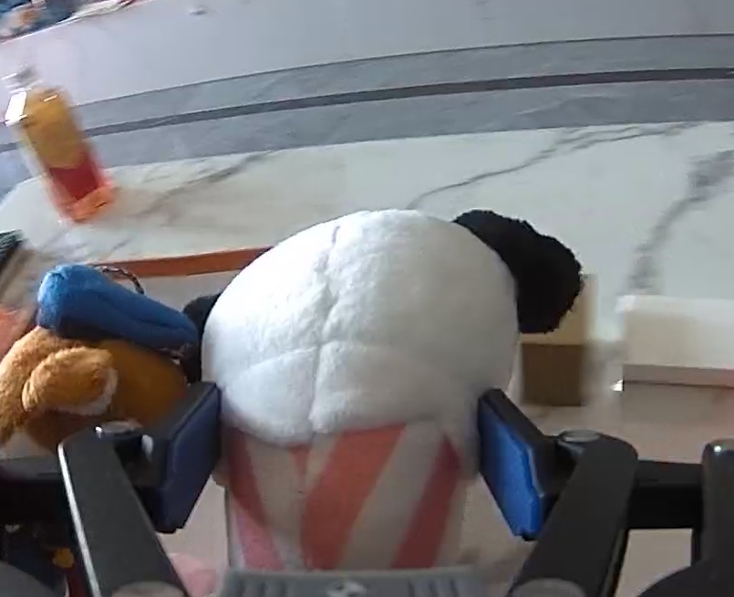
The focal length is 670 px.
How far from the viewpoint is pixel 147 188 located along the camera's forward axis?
0.732m

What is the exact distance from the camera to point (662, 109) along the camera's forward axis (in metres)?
1.349

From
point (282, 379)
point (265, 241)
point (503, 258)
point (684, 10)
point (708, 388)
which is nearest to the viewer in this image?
point (282, 379)

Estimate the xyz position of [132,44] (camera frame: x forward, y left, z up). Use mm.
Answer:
(1945, 733, 783)

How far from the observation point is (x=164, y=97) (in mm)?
1992

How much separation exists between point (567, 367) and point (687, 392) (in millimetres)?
85

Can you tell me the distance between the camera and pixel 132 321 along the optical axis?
19.3 cm

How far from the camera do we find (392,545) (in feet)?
0.377

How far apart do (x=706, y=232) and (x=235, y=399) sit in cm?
46.4

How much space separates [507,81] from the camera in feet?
5.145

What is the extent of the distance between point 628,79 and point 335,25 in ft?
2.652

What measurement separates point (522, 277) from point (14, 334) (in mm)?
555

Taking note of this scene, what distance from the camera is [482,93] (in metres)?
1.556

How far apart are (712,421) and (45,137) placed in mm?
652

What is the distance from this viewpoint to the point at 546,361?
384mm

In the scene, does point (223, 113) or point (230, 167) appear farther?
point (223, 113)

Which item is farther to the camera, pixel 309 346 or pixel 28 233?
pixel 28 233

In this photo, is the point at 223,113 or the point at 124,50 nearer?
the point at 223,113

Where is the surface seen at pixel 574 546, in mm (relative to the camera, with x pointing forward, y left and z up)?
(69, -23, -27)

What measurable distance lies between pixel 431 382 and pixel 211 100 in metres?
1.899

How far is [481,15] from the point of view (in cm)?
166.7

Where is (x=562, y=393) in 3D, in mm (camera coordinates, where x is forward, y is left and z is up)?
(400, -117, -58)

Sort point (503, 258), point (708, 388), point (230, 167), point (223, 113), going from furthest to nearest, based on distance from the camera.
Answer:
1. point (223, 113)
2. point (230, 167)
3. point (708, 388)
4. point (503, 258)
